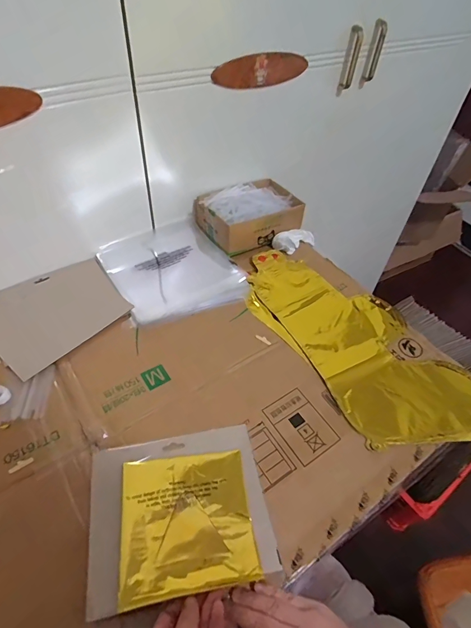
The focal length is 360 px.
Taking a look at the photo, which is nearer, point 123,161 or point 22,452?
point 22,452

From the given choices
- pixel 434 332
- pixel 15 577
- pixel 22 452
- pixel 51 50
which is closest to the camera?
pixel 15 577

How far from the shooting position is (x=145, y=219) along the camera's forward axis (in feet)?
2.340

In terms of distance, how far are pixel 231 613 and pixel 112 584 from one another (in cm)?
12.0

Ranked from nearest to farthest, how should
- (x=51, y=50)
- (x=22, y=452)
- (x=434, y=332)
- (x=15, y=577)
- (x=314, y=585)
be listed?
(x=15, y=577) < (x=22, y=452) < (x=314, y=585) < (x=51, y=50) < (x=434, y=332)

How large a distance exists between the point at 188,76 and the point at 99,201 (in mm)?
255

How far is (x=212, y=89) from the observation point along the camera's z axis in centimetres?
62.8

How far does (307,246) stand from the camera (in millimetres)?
767

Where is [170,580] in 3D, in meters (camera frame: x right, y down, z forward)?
(-0.064, 0.263, 0.359)

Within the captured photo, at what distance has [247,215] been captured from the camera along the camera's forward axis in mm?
705

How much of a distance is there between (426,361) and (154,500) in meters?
0.454

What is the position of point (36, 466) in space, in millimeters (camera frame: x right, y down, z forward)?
(-241, 184, 440)

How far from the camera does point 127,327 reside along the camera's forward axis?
0.589 m

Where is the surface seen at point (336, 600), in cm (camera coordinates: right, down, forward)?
(13.2, 37.5, 47.8)

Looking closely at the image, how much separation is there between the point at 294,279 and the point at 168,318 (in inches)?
9.63

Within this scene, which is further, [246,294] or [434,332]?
[434,332]

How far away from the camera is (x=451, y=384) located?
0.552 metres

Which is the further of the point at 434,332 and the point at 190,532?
the point at 434,332

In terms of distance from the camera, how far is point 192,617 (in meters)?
0.339

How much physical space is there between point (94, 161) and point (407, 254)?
5.485ft

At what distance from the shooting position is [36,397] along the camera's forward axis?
19.50 inches

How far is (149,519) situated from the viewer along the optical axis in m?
0.397
